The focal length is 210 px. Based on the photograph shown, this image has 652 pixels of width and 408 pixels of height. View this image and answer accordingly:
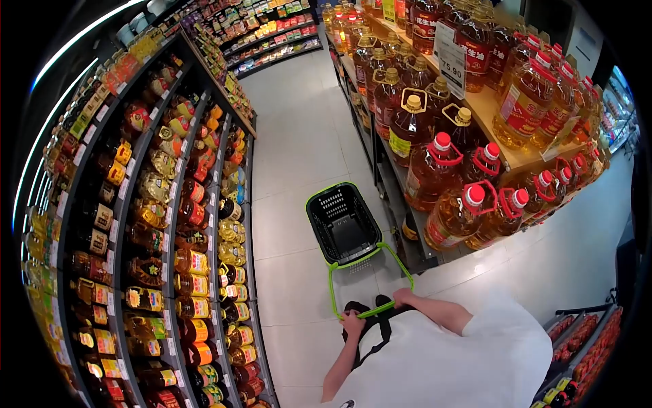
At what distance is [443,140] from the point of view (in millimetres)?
491

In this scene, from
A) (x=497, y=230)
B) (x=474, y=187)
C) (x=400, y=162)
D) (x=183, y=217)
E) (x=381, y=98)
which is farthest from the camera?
(x=183, y=217)

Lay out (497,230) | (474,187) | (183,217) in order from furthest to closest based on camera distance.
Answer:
(183,217), (497,230), (474,187)

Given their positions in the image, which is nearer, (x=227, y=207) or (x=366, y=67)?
(x=366, y=67)

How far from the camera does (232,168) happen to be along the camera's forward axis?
1.799 metres

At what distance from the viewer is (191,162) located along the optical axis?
1.320m

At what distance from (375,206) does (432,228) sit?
110.2 centimetres

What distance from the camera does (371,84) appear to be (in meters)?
0.868

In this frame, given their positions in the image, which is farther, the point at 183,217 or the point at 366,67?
the point at 183,217

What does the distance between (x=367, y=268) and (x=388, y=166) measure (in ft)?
2.628

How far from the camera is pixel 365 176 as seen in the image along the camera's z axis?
1.876 metres

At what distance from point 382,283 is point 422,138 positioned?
3.870 feet

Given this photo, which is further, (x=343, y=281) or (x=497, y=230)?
(x=343, y=281)

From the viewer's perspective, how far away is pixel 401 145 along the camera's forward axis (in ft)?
2.438

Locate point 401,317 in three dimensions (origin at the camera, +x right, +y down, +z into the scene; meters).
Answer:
(0.219, 0.363, 0.549)

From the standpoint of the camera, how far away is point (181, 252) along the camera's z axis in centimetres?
104.9

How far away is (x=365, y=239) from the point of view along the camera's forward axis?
1.620m

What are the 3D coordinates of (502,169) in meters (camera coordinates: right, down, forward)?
(0.570, -0.104, 0.514)

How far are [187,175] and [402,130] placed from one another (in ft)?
4.780

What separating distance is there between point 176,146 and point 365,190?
1.559 m

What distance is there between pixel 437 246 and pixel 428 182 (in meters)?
0.251

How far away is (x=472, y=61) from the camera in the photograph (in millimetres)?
483

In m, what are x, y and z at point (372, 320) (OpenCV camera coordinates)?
(0.147, 0.434, 0.653)
